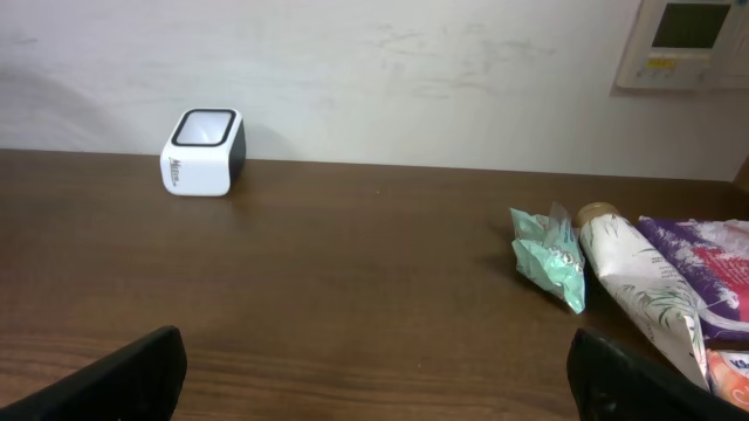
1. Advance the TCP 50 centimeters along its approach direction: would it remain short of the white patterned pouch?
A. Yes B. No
B
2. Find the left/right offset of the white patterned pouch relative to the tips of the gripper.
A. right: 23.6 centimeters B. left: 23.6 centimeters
A
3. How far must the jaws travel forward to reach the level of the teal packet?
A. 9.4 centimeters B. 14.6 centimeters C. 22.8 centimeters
C
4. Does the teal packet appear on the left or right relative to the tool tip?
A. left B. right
B
